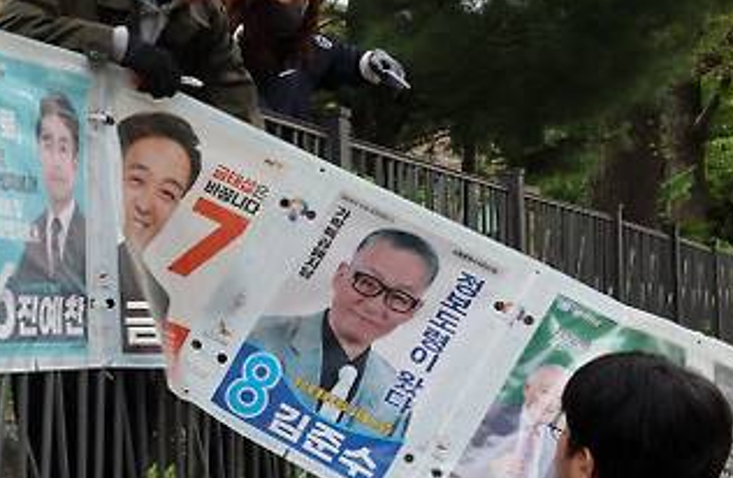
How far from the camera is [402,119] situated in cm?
981

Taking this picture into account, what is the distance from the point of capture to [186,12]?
3.62 m

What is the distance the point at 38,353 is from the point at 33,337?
0.04m

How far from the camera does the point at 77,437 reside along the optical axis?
3.39 metres

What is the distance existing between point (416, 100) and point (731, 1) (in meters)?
2.58

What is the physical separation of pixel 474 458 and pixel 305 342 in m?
0.47

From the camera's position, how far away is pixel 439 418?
11.7 ft

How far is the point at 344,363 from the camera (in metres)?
3.56

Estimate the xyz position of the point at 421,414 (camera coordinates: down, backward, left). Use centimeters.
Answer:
(41, -356, -12)

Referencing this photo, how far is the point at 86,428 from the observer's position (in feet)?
11.1

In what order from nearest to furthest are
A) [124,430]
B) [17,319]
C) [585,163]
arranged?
[17,319], [124,430], [585,163]

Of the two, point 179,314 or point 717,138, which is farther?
point 717,138

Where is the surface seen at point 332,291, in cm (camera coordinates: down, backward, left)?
(12, -357, 8)

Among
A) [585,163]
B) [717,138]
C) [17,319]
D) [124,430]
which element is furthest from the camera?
[717,138]

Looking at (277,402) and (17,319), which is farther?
(277,402)

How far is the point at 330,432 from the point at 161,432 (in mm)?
453

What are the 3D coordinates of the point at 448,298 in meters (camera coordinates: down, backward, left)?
(0.14, -3.57, -0.19)

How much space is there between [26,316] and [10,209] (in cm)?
22

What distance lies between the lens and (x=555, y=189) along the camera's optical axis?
1292cm

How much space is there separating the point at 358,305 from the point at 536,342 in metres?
0.42

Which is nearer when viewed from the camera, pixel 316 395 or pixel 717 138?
pixel 316 395

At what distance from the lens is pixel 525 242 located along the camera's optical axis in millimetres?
6551

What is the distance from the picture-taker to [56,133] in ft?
10.5
